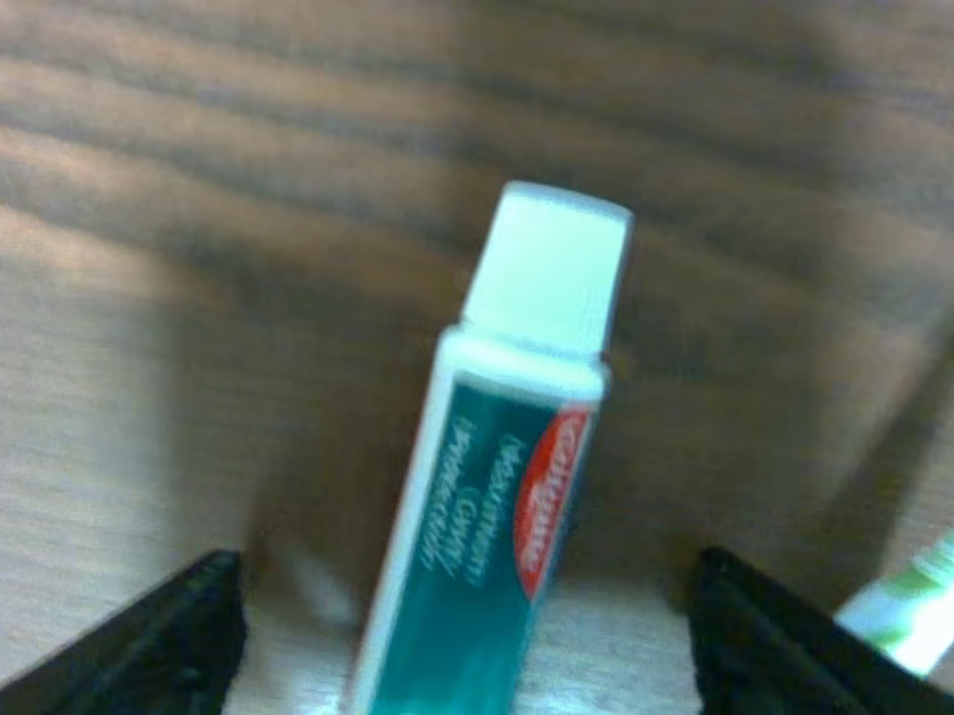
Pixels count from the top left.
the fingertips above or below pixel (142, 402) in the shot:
Below.
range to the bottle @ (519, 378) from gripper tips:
37 millimeters.
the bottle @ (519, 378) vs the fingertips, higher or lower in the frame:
Higher.
